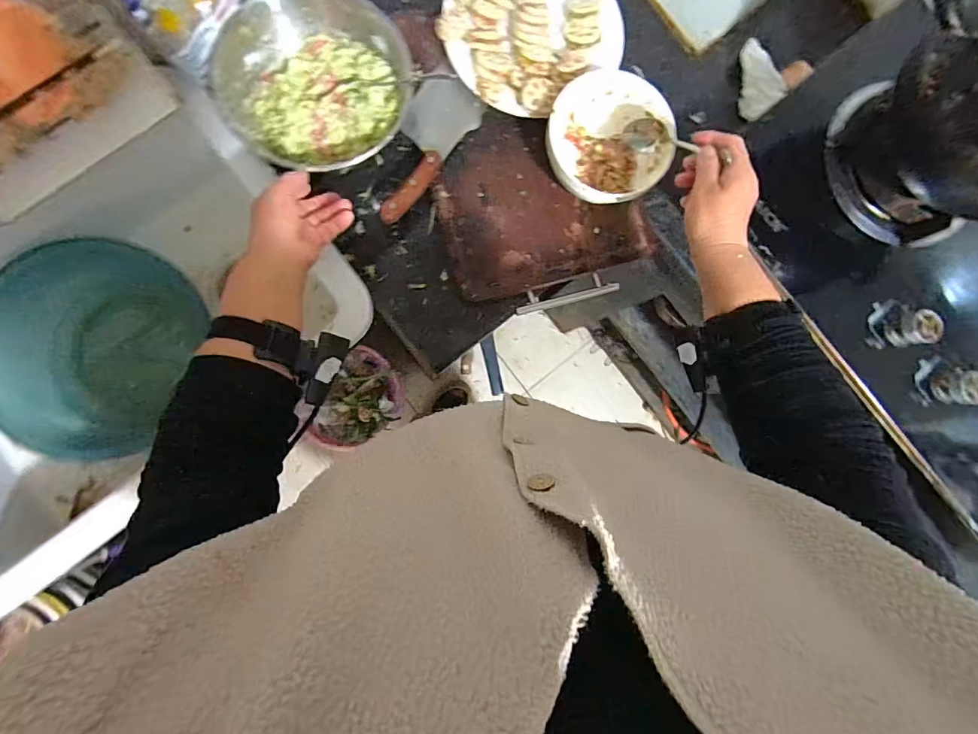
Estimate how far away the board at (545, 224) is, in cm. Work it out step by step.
Endpoints: (449, 265), (641, 207)
Real size: about 27.2 cm
Apparent size = sqrt((641 - 449)^2 + (265 - 207)^2) = 201 px
Focal length: about 430 px
Distance from the camera = focal length * real size / apparent size = 430 * 27.2 / 201 = 58.2 cm
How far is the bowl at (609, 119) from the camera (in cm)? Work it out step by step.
Endpoints: (610, 69), (610, 204)
Real size: about 17.2 cm
Apparent size = 204 - 69 = 135 px
Distance from the camera = focal length * real size / apparent size = 430 * 17.2 / 135 = 54.8 cm
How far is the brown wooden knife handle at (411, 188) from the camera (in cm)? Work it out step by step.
Endpoints: (440, 155), (382, 222)
Real size: about 11.1 cm
Apparent size = sqrt((440 - 382)^2 + (222 - 155)^2) = 89 px
Distance from the camera = focal length * real size / apparent size = 430 * 11.1 / 89 = 53.6 cm
